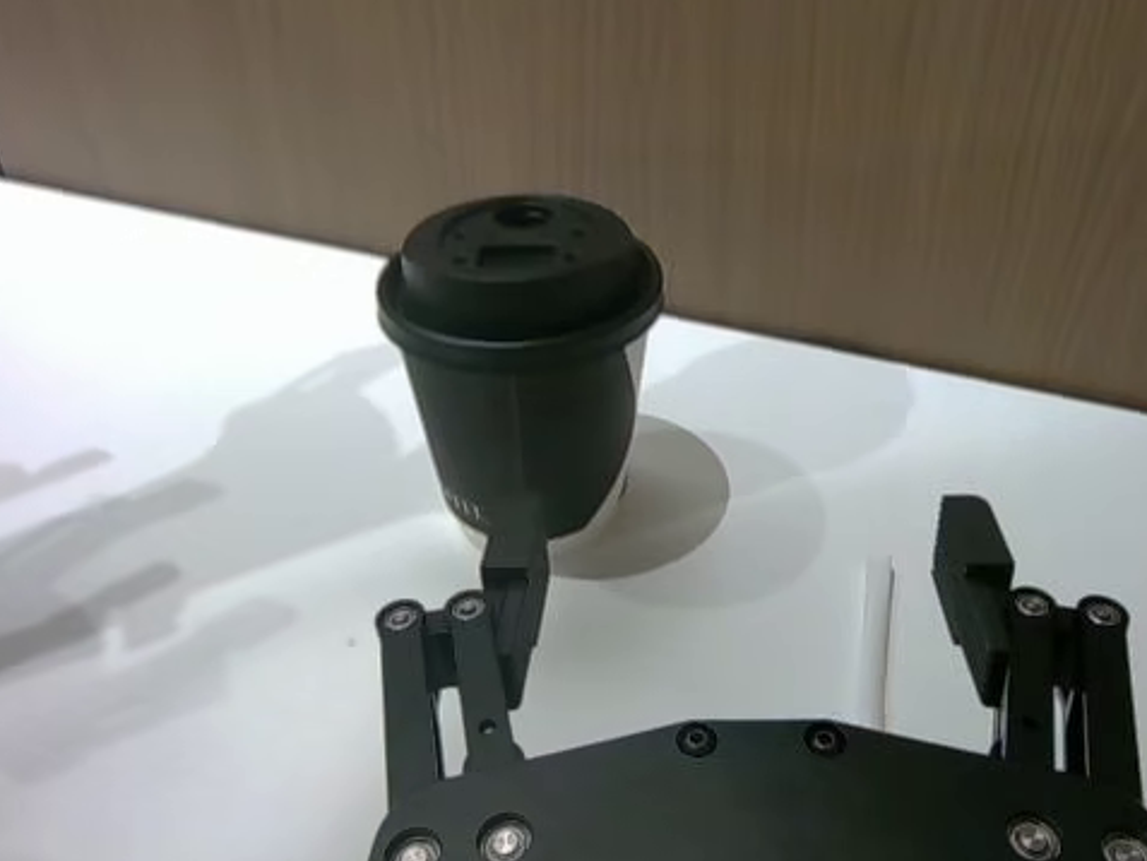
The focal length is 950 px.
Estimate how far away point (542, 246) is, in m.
0.284
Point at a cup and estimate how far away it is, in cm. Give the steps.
Position in the image: (520, 304)
Edges: (403, 352), (637, 376)
Span in the image = √((637 - 403)² + (376 - 352)²) = 235 px
Physical span ≈ 7.1 cm
Depth = focal length · physical span / span in the image = 950 · 7.1 / 235 = 28.7 cm
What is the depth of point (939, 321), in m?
0.426
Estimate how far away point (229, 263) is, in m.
0.525
